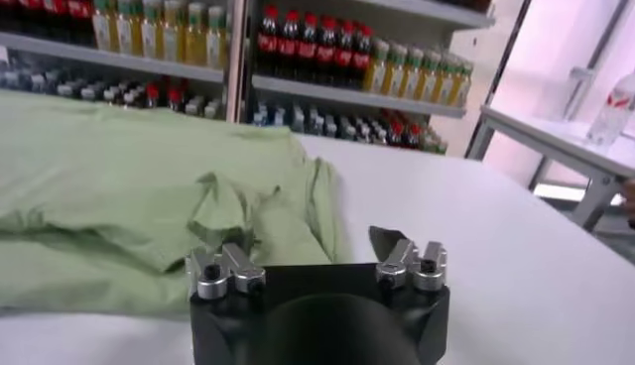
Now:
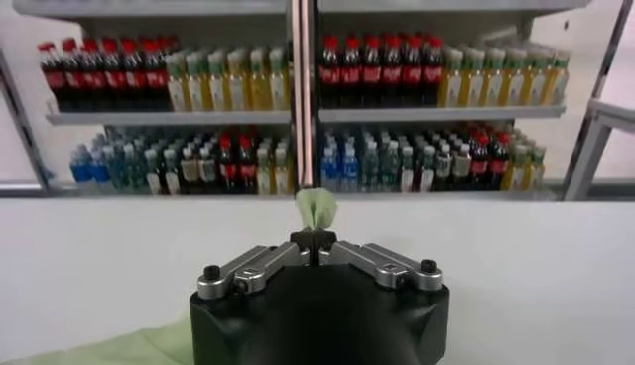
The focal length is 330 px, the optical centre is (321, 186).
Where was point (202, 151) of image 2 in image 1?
[126, 96]
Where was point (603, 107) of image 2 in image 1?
[489, 111]
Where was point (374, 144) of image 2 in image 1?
[302, 117]
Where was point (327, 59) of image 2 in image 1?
[266, 26]
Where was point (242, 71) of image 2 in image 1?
[178, 21]
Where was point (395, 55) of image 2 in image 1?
[330, 35]
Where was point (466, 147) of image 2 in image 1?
[383, 132]
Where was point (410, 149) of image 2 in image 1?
[334, 126]
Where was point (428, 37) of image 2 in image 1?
[362, 27]
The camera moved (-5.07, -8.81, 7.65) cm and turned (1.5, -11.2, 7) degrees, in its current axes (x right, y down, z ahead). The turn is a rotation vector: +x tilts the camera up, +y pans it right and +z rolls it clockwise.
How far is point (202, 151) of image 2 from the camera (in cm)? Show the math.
In image 1: (126, 96)
Lens distortion: small
With the camera's turn undone = (126, 96) rotated by (-1.5, 11.2, -7) degrees = (198, 131)
Disparity in y = 131 - 151 = -20 px
Pixels from centre = 131 - 186 = -55 px
Depth = (focal length * move down - pixels from centre * move ahead) / disparity = (330 * (-8.81) - (-55) * 7.65) / (-20) = (-2907.3 - (-420.75)) / (-20) = -2486.55 / (-20) = 124.3 cm
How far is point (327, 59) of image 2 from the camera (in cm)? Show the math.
In image 1: (266, 26)
Lens distortion: small
With the camera's turn undone = (266, 26) rotated by (-1.5, 11.2, -7) degrees = (313, 43)
Disparity in y = 43 - 59 = -16 px
Pixels from centre = 43 - 186 = -143 px
Depth = (focal length * move down - pixels from centre * move ahead) / disparity = (330 * (-8.81) - (-143) * 7.65) / (-16) = (-2907.3 - (-1093.95)) / (-16) = -1813.35 / (-16) = 113.3 cm
